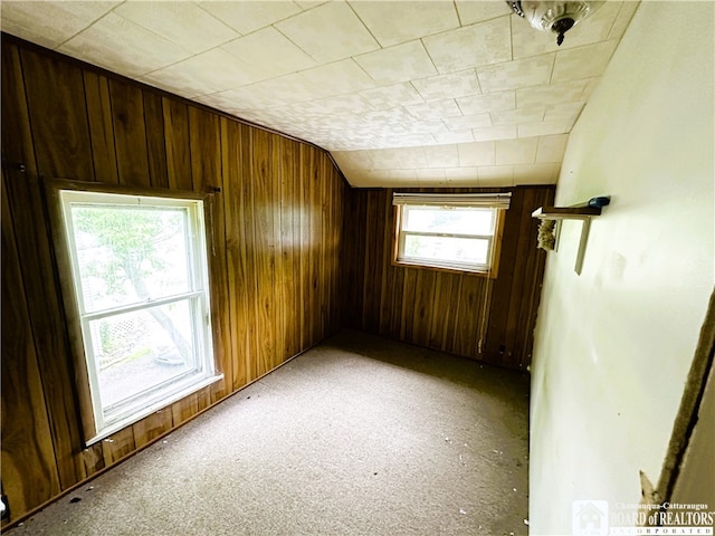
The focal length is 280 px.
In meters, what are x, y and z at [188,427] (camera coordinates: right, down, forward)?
(-1.26, 1.18, 2.12)

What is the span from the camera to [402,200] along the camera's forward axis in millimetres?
3432

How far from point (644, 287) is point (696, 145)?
28 cm

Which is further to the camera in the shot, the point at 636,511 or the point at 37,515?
the point at 37,515

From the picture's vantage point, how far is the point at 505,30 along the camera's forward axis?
1.06m

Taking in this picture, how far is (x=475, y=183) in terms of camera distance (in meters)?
3.00

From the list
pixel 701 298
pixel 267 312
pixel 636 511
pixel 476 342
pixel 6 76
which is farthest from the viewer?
pixel 476 342

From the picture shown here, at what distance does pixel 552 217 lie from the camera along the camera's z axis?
42.5 inches

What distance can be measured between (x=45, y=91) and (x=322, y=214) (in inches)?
88.2

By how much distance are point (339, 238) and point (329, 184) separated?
718mm

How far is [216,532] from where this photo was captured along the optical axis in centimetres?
142

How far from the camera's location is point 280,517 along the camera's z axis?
4.94 ft

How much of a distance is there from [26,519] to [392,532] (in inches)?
72.7

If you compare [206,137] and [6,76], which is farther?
[206,137]

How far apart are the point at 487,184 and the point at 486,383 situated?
80.3 inches

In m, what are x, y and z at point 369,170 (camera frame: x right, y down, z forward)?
(0.13, -1.12, 3.27)

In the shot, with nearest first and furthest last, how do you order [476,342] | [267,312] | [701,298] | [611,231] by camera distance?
[701,298]
[611,231]
[267,312]
[476,342]

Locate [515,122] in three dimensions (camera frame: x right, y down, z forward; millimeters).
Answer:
(1085, -1001, 1956)

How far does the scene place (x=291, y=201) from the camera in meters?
2.79

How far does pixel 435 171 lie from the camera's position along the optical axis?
9.73ft

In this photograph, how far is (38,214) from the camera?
1353mm

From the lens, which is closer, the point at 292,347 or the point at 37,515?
the point at 37,515

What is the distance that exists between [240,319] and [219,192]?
1.07 metres
